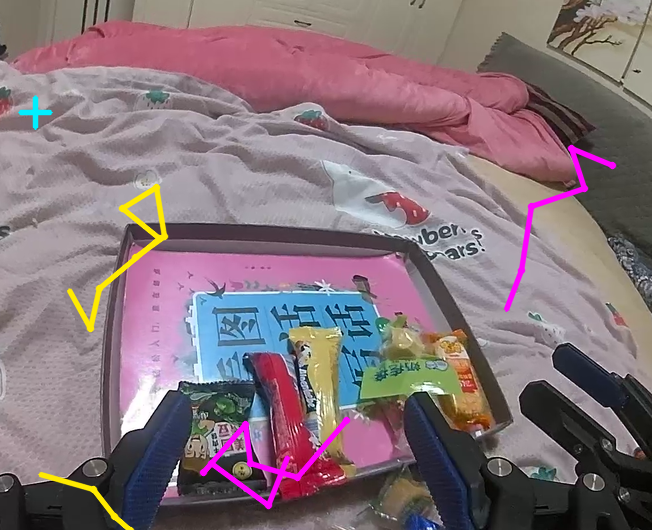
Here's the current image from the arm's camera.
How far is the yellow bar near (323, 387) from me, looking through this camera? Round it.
22 cm from the camera.
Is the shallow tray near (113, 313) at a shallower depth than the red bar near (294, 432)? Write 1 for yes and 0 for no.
0
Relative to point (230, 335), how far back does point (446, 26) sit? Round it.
Roughly 205 cm farther from the camera.
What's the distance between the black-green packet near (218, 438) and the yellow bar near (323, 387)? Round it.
About 8 cm apart.
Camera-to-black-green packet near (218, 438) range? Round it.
Somewhere near 18 cm.
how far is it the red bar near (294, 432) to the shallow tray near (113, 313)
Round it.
approx 15 cm
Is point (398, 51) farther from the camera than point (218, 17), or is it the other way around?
Point (398, 51) is deeper.
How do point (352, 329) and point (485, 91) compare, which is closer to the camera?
The closer one is point (352, 329).
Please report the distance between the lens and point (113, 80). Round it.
Around 43 cm.
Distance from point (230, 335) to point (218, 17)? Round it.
roughly 251 cm
